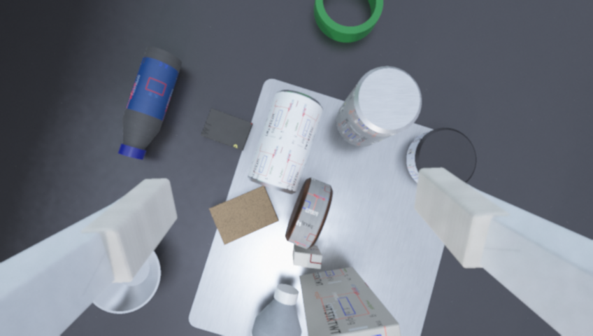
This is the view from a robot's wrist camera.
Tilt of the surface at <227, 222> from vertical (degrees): 90
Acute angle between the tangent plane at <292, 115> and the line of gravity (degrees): 88
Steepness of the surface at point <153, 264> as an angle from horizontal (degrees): 46
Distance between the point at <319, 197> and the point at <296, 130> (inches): 3.3
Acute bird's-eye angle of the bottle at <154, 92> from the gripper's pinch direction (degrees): 71
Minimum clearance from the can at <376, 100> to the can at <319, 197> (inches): 2.7
